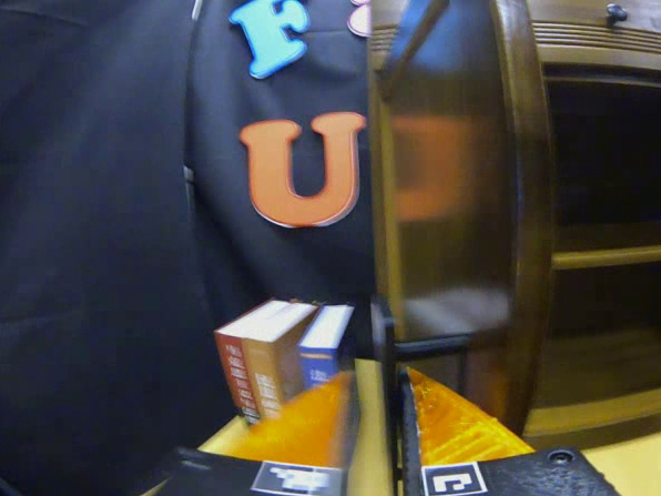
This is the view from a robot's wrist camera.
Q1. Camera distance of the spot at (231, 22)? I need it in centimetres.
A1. The depth is 77.8 cm.

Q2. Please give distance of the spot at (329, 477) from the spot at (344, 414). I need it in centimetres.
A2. ~4.0 cm

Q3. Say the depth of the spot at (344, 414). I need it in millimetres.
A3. The camera is 108 mm from the spot at (344, 414).

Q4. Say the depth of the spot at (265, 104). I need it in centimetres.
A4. 79.6 cm, roughly.

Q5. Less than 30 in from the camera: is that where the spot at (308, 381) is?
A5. Yes

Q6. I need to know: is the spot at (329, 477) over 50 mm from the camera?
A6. Yes

